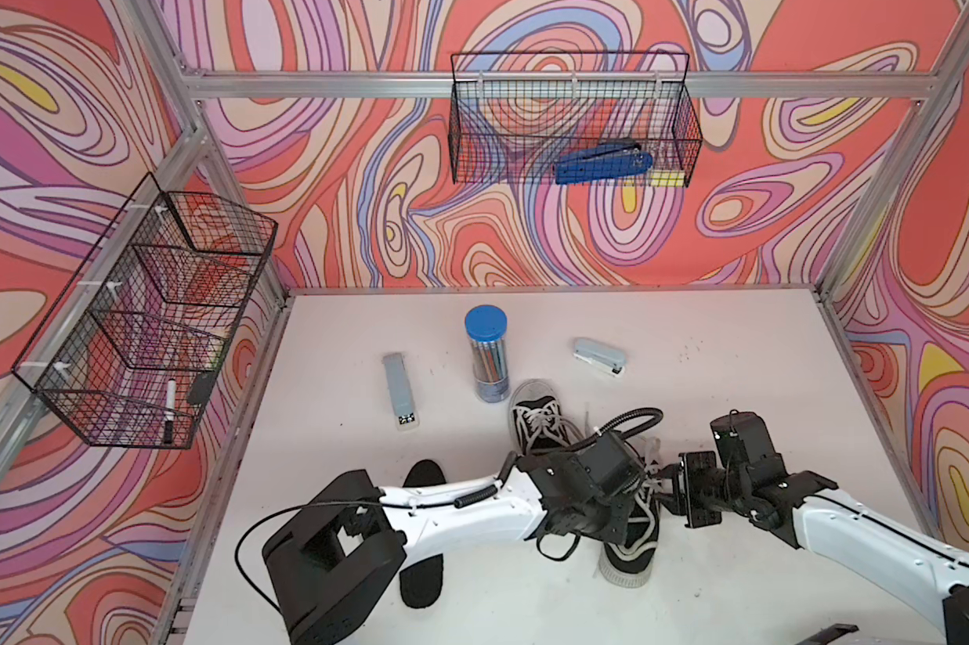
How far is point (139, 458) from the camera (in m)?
0.834
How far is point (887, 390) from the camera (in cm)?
106.7
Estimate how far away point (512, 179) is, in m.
1.072
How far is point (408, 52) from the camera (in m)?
0.898
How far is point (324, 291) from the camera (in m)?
1.264
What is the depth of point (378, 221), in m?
1.139
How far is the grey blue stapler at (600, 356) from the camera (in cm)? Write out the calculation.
Actual size ~ 11.3 cm
Edges: (573, 343), (627, 370)
Size in the image = sqrt((627 - 573)**2 + (370 - 343)**2) = 60 px
Focal length ~ 570 px
Distance = focal length * actual size / size in the image = 570 * 11.3 / 60 = 107.3 cm
